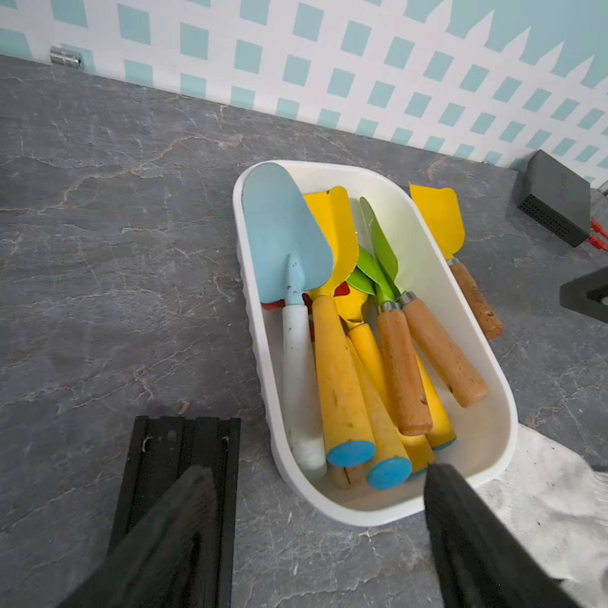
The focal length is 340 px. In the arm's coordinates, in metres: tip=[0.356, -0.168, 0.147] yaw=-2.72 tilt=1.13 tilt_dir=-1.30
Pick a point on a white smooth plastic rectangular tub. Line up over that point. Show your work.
White smooth plastic rectangular tub: pixel (480, 454)
Going straight down, the gripper lands at: (245, 525)
Gap right in the image ≈ 0.135 m
Gap up in the image ≈ 0.034 m
Image right, in the arm's axes = (cos(yaw), sin(yaw)) = (cos(-2.72), sin(-2.72)) = (-0.912, -0.409)
Image up, in the arm's axes = (-sin(yaw), cos(yaw)) = (0.409, -0.912)
Move = gap right × image right + gap up × image up = 0.135 × (-0.912, -0.409) + 0.034 × (0.409, -0.912) = (-0.109, -0.086) m
Goal = tip + move = (0.356, -0.168) + (-0.109, -0.086) = (0.247, -0.254) m
Distance to move = √((-0.109)² + (-0.086)²) = 0.139 m
Lined up before moving (within 0.02 m)? 0.139 ≥ 0.02, so no
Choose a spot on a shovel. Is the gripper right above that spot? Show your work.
Shovel: pixel (436, 201)
Going straight down, the gripper lands at: (245, 525)
Gap right in the image ≈ 0.186 m
Gap up in the image ≈ 0.306 m
Image right, in the arm's axes = (cos(yaw), sin(yaw)) = (cos(-2.72), sin(-2.72)) = (-0.912, -0.409)
Image up, in the arm's axes = (-sin(yaw), cos(yaw)) = (0.409, -0.912)
Move = gap right × image right + gap up × image up = 0.186 × (-0.912, -0.409) + 0.306 × (0.409, -0.912) = (-0.044, -0.355) m
Goal = tip + move = (0.356, -0.168) + (-0.044, -0.355) = (0.312, -0.523) m
Distance to move = √((-0.044)² + (-0.355)²) = 0.358 m
Lined up (within 0.02 m)? 0.358 ≥ 0.02, so no
